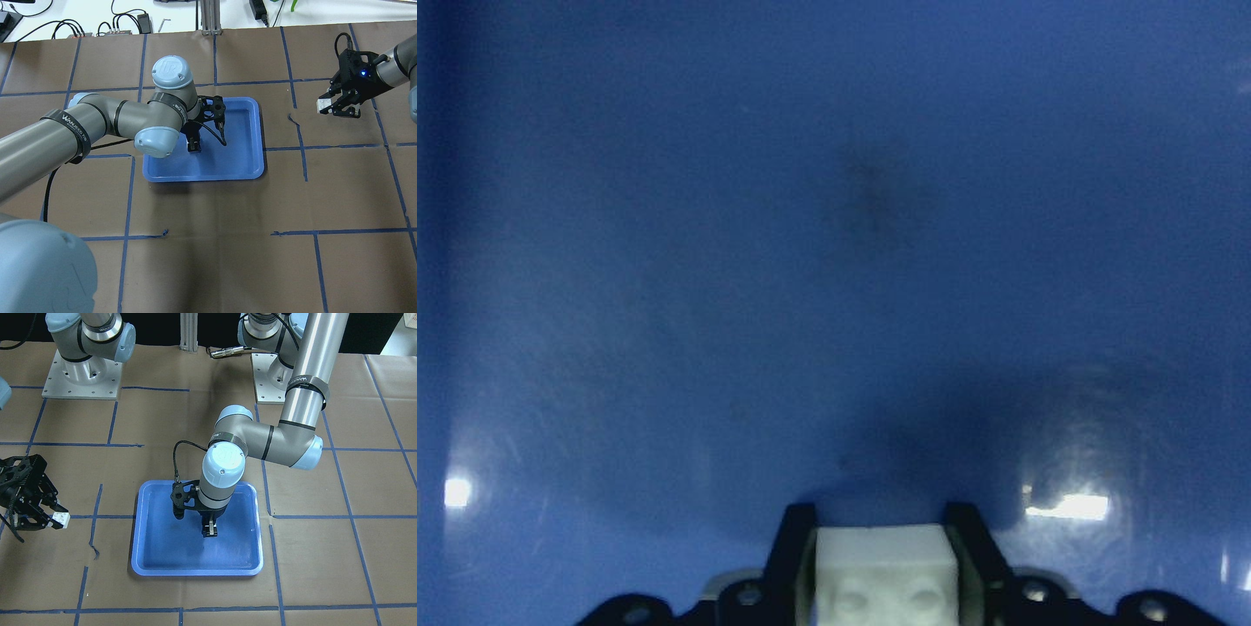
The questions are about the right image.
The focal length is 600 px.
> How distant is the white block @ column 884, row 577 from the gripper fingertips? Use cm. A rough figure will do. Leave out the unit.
2
